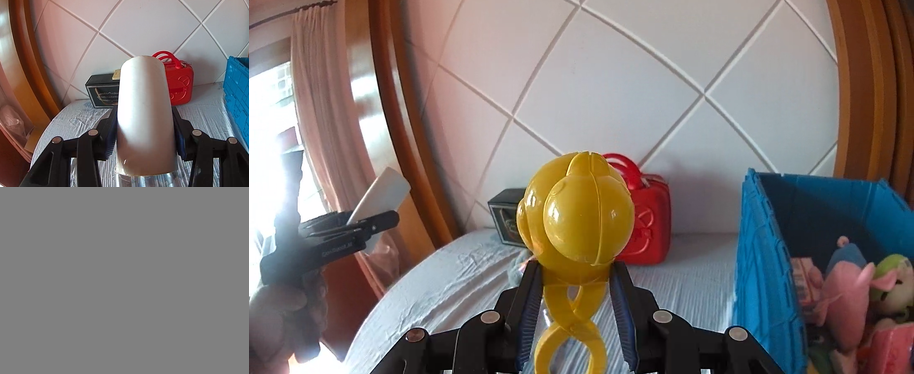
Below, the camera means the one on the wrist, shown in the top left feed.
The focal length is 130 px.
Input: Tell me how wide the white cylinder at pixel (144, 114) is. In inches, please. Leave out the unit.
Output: 1.6
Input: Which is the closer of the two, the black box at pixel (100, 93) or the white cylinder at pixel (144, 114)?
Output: white cylinder
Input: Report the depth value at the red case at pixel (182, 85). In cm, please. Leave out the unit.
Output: 62.2
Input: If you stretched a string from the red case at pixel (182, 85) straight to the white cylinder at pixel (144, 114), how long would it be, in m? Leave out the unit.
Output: 0.577
